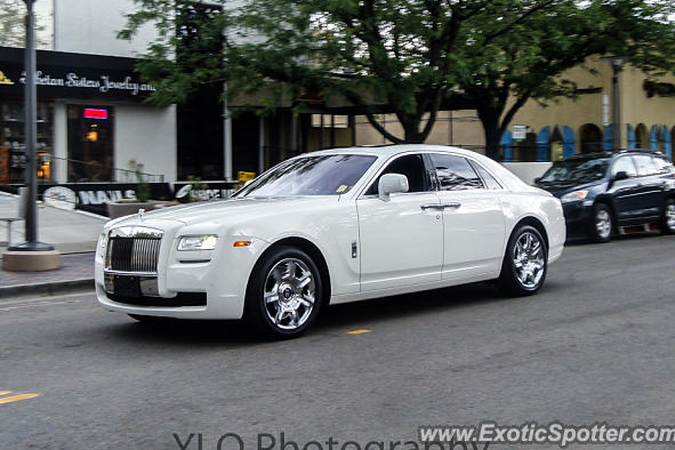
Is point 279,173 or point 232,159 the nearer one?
point 279,173

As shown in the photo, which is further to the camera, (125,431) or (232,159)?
(232,159)

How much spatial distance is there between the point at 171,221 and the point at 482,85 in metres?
16.5

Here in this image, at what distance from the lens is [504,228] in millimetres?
8761

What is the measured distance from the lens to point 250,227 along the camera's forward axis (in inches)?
257

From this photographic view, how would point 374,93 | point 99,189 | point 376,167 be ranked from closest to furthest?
point 376,167 < point 374,93 < point 99,189

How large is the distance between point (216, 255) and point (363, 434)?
240 centimetres

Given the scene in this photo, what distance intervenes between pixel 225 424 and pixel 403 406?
3.54ft

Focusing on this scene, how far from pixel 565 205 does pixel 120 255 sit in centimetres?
1122

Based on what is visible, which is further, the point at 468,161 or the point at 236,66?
the point at 236,66

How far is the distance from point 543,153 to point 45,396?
28920 millimetres

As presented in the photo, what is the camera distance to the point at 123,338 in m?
7.08

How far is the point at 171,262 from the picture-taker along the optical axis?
21.2ft

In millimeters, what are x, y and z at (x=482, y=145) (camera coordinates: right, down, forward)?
(6049, -3311, 34487)

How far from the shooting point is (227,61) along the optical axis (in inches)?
695

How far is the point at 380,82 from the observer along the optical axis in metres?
16.4

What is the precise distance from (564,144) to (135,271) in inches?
1069

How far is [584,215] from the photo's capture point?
15972 millimetres

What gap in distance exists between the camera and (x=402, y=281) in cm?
774

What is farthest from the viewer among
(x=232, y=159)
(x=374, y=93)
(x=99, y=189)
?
(x=232, y=159)

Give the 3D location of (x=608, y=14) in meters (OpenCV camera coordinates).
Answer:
(6.33, -4.93, 19.34)

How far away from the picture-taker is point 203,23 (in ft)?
60.8

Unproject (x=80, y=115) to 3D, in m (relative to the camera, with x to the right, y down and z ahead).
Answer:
(-7.59, -3.22, 24.28)
